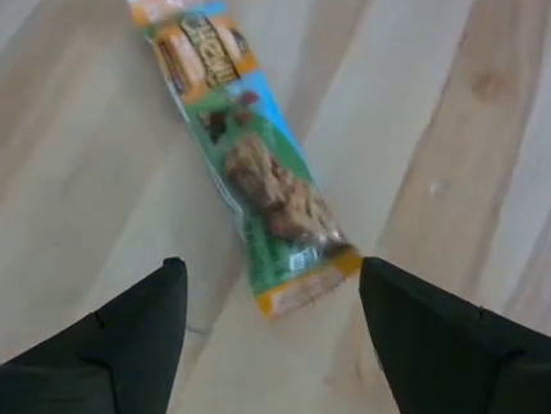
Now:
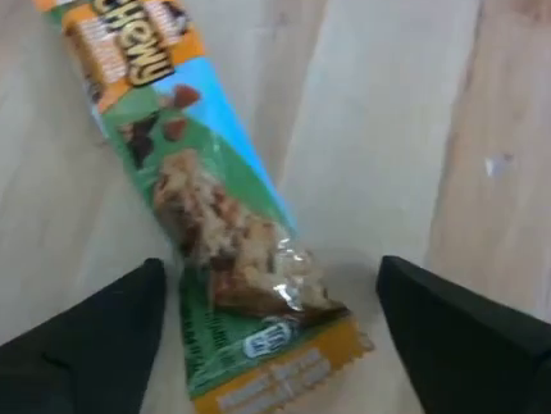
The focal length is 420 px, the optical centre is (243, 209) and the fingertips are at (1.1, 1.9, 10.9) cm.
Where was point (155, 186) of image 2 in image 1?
[228, 154]
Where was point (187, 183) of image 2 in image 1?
[253, 154]
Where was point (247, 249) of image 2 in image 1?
[293, 199]
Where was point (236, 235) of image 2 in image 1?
[286, 190]
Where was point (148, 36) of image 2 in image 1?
[218, 51]
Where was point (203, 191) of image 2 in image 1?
[264, 160]
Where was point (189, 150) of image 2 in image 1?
[253, 132]
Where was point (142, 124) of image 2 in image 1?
[218, 114]
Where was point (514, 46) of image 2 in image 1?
[465, 112]
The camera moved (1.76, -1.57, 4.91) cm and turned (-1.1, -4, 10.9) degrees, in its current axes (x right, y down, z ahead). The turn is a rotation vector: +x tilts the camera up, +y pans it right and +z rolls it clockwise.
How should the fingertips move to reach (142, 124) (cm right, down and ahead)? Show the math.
In image 1: (218, 114)
Lens distortion: small
Corrected for the turn = (218, 114) rotated by (1.1, 4, -10.9) degrees = (229, 110)
Shift in x = 229 − 142 = 87 px
Pixels from centre = 229 − 243 = -14 px
Depth = (focal length × move right − pixels from centre × move ahead) ÷ shift = (420 × 1.76 − (-14) × 4.91) ÷ 87 = (739.2 − (-68.74)) ÷ 87 = 807.94 ÷ 87 = 9.3 cm
Right of the camera = (x − centre x) × depth ÷ focal length = (142 − 243) × 9.3 ÷ 420 = -2.2 cm
Down from the camera = (y − centre y) × depth ÷ focal length = (124 − 209) × 9.3 ÷ 420 = -1.9 cm
From the fingertips = (right, down, depth) − fingertips = (-2.2, -1.9, 9.3) − (1.1, 1.9, 10.9) = (-3.3, -3.8, -1.6) cm
If I closed now, would that point be between the fingertips? no
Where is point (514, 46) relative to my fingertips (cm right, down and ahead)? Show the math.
In image 1: (465, 112)
Lens distortion: small
Corrected for the turn = (465, 112) rotated by (1.1, 4, -10.9) degrees = (481, 55)
Shift in x = 481 − 514 = -33 px
Pixels from centre = 481 − 243 = 238 px
Depth = (focal length × move right − pixels from centre × move ahead) ÷ shift = (420 × 1.76 − 238 × 4.91) ÷ (-33) = (739.2 − 1168.58) ÷ (-33) = -429.38 ÷ (-33) = 13.0 cm
Right of the camera ≈ 8.5 cm
Down from the camera ≈ -5.2 cm
From the fingertips = (right, down, depth) − fingertips = (8.5, -5.2, 13.0) − (1.1, 1.9, 10.9) = (7.4, -7.1, 2.1) cm
If I closed now, would that point be between the fingertips? no
